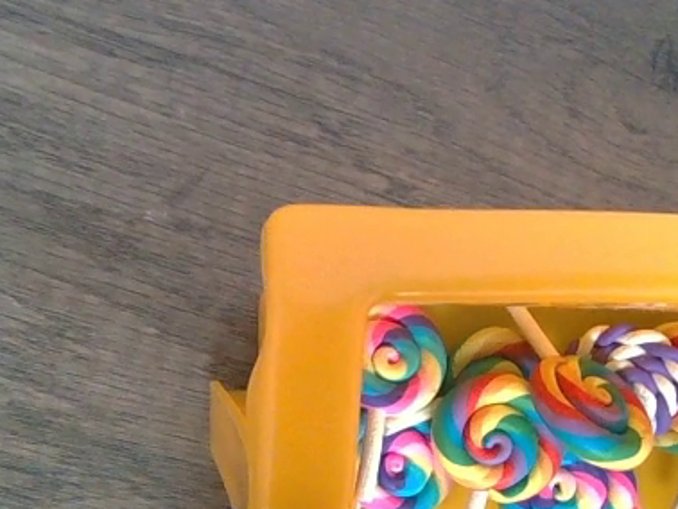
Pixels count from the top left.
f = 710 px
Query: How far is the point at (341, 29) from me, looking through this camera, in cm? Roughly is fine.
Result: roughly 15 centimeters
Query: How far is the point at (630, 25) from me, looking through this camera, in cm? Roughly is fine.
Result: roughly 17 centimeters
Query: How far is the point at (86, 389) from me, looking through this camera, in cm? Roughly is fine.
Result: roughly 14 centimeters
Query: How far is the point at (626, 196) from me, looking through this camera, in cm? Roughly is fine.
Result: roughly 17 centimeters
